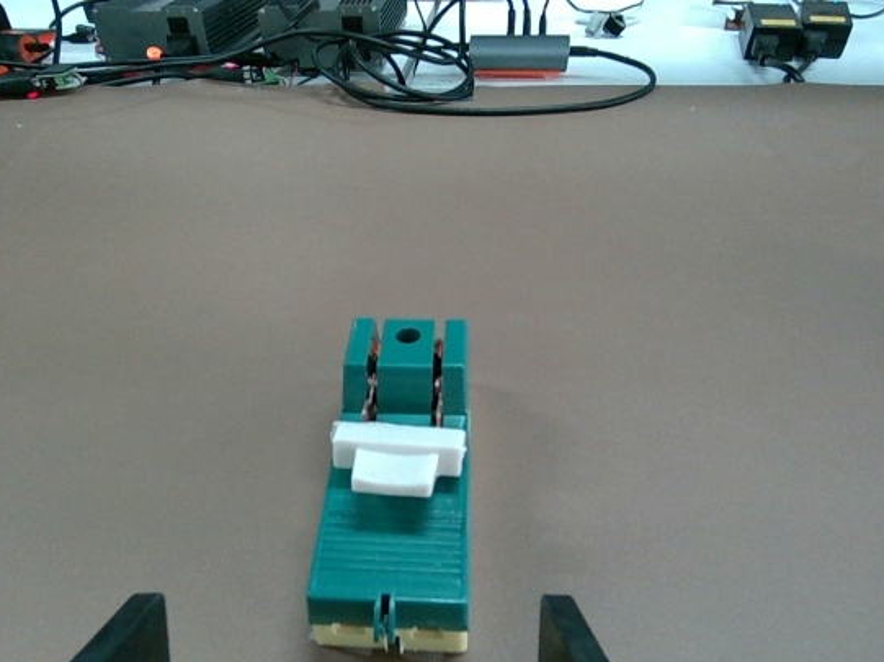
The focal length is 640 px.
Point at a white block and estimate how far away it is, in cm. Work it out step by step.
Pixel: (399, 460)
Endpoints: (334, 455), (461, 463)
Size in pixels = √((461 - 334)² + (463 - 455)²) = 127 px
Real size ≈ 3.7 cm
Depth = focal length × real size / size in pixels = 640 × 3.7 / 127 = 18.6 cm
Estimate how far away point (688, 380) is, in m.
0.26
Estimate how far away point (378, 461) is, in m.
0.18
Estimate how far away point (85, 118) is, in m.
0.54
